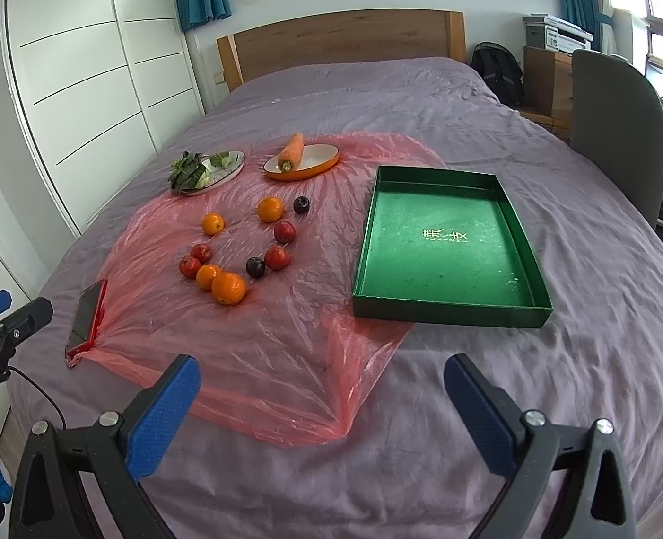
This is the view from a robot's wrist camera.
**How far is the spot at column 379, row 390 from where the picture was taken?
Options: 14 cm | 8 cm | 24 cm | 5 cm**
24 cm

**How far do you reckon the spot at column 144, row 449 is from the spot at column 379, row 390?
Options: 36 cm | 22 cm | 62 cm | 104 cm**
22 cm

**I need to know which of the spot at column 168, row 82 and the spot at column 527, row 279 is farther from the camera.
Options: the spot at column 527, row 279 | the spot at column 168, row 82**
the spot at column 168, row 82

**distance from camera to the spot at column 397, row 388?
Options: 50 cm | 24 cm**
24 cm

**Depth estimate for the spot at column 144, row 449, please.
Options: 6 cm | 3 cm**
6 cm

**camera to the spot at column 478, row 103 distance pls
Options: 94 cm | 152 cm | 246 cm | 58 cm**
94 cm

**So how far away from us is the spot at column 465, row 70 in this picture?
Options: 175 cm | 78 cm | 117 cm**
117 cm

